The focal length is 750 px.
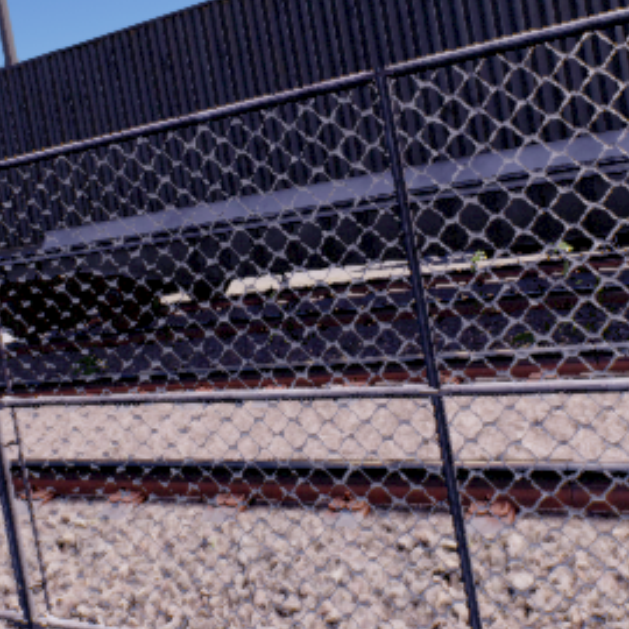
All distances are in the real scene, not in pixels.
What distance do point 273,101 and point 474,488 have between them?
7.52 ft

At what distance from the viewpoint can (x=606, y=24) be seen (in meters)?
2.01

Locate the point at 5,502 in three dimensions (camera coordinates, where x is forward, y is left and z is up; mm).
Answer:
(3450, 1398, -817)

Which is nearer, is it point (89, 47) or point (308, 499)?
point (308, 499)

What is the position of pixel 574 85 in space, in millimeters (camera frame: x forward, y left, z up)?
(7057, -2487, 2240)

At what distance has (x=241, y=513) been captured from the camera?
4251 millimetres

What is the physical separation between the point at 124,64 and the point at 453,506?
811 cm

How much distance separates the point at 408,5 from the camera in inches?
294

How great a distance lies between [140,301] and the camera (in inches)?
396

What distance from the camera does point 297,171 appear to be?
8.47 m

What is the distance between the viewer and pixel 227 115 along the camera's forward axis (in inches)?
101

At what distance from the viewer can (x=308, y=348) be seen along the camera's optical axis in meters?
8.28

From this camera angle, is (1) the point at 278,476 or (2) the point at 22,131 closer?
(1) the point at 278,476

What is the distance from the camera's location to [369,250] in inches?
323

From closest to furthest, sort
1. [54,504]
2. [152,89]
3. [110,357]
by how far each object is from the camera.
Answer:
1. [54,504]
2. [152,89]
3. [110,357]

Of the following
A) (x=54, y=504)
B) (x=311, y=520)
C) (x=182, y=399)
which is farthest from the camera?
(x=54, y=504)

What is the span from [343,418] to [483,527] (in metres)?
2.07

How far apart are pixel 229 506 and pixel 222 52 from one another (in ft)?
19.5

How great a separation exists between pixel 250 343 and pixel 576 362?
13.9 feet

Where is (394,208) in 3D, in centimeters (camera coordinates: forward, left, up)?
(798, -85, 118)

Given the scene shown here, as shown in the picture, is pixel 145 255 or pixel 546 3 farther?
pixel 145 255

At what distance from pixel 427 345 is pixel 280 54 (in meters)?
6.56

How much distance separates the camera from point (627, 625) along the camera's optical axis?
296 centimetres
